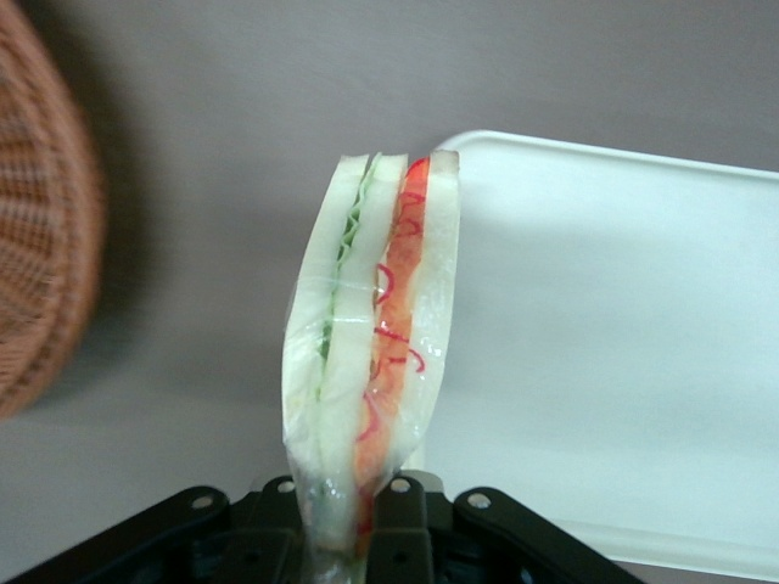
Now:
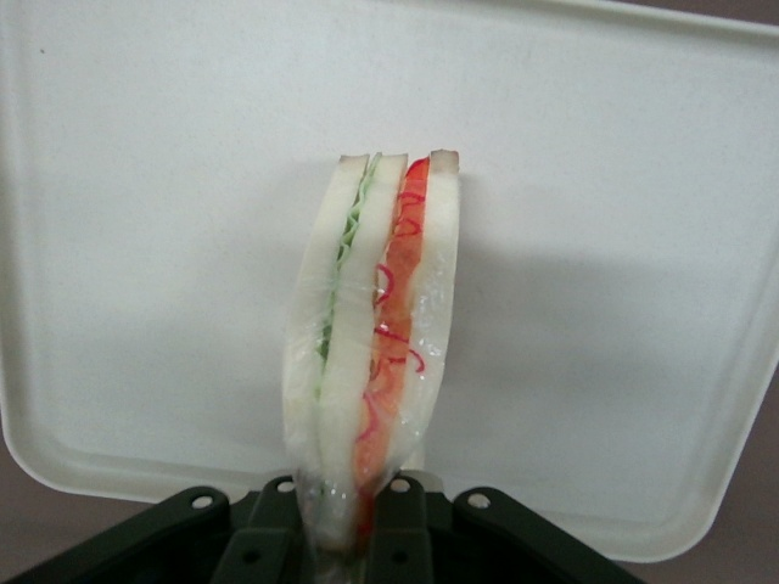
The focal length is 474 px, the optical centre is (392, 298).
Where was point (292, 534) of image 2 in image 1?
on the gripper
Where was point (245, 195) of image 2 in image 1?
[596, 318]
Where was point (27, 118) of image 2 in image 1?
hidden
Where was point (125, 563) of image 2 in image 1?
on the gripper
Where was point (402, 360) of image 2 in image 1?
moved
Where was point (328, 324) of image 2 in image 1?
moved
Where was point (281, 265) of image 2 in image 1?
[613, 368]
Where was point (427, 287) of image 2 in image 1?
moved
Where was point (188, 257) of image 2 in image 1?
[541, 362]
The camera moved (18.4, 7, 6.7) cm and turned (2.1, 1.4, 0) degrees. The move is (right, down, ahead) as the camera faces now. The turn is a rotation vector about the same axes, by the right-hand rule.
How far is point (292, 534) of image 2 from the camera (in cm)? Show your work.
In image 1: it moves with the camera, so can't triangulate
Depth: about 9.5 cm
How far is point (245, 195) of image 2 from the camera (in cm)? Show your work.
In image 1: (596, 318)
Lens distortion: small
Corrected for the turn = (596, 318) rotated by (-2.1, -1.4, 0) degrees = (583, 335)
Parallax in x = 583 - 245 = 338 px
Pixels from centre = 583 - 392 = 191 px
Depth = (focal length * move right - pixels from centre * move ahead) / parallax = (474 * 18.4 - 191 * 6.7) / 338 = (8721.6 - 1279.7) / 338 = 7441.9 / 338 = 22.0 cm
